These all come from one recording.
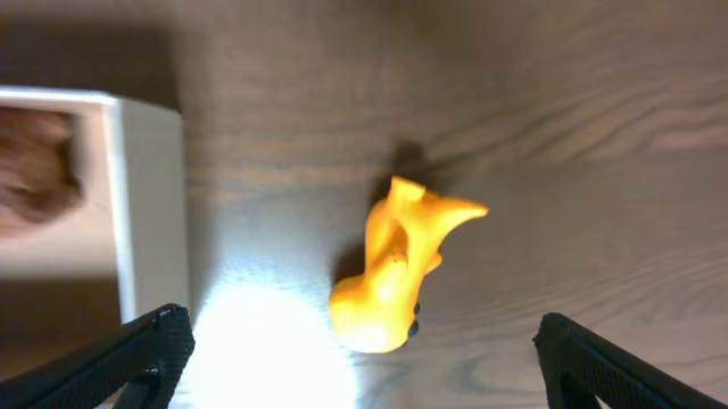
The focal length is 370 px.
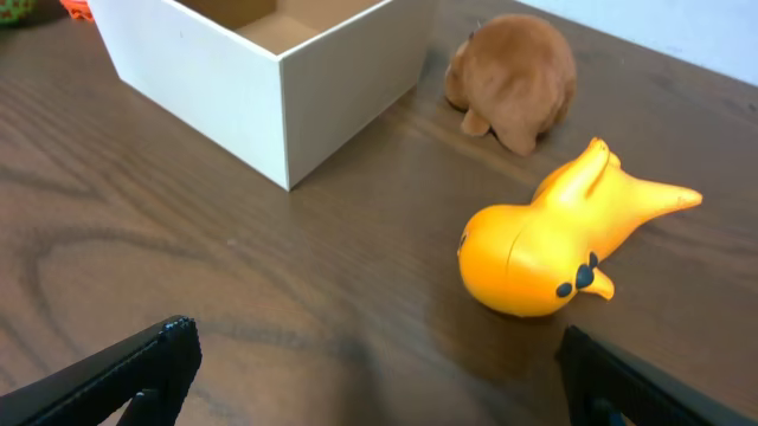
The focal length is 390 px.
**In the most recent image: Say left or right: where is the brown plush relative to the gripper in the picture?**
right

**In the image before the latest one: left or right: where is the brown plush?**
left

